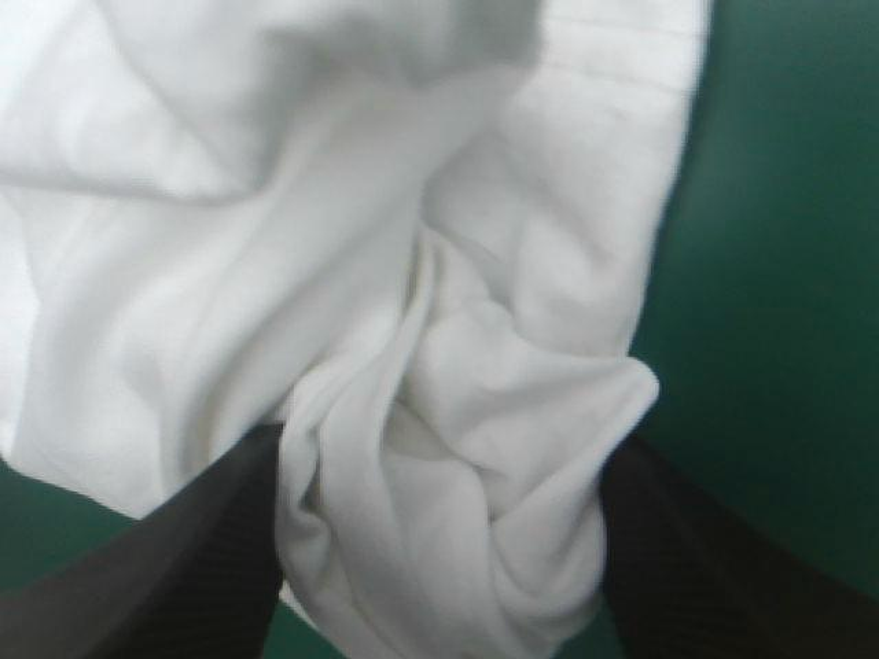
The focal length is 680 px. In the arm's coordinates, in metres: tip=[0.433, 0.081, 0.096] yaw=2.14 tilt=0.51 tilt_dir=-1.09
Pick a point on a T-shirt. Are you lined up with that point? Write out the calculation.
T-shirt: at (344, 273)
Going straight down, the gripper lands at: (445, 475)
Offset right in the image: about -0.018 m
Offset up in the image: about 0.037 m
Image right, in the arm's axes = (cos(yaw), sin(yaw)) = (cos(2.14), sin(2.14)) = (-0.539, 0.842)
Image up, in the arm's axes = (-sin(yaw), cos(yaw)) = (-0.842, -0.539)
Move = offset right * image right + offset up * image up = -0.018 * (-0.539, 0.842) + 0.037 * (-0.842, -0.539) = (-0.021, -0.035) m
Target = tip + move = (0.433, 0.081) + (-0.021, -0.035) = (0.412, 0.046) m
Distance to move = sqrt((-0.021)^2 + (-0.035)^2) = 0.041 m
Lined up (within 0.02 m)? 0.041 >= 0.02, so no
